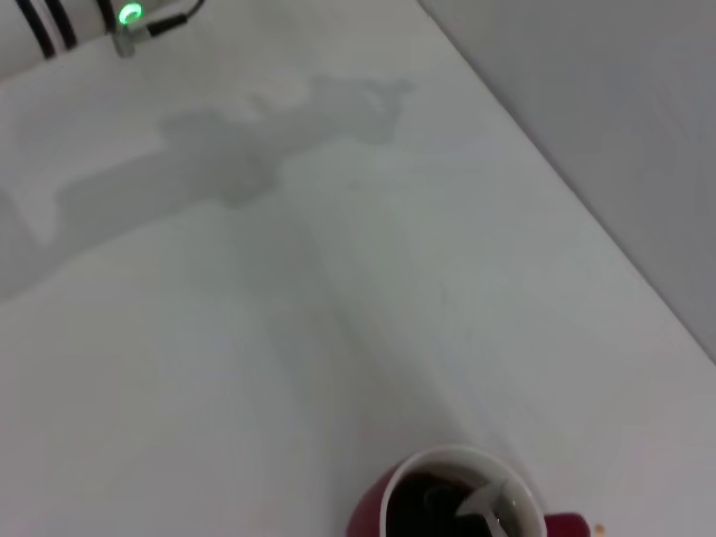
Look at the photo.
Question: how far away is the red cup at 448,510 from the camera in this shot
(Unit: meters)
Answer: 0.360

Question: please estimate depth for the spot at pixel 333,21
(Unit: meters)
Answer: 0.636

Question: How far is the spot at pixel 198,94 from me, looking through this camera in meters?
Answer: 0.549

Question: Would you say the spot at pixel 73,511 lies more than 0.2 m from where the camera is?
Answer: yes

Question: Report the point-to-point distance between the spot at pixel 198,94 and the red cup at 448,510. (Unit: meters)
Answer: 0.374

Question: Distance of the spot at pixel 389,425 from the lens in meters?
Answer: 0.414

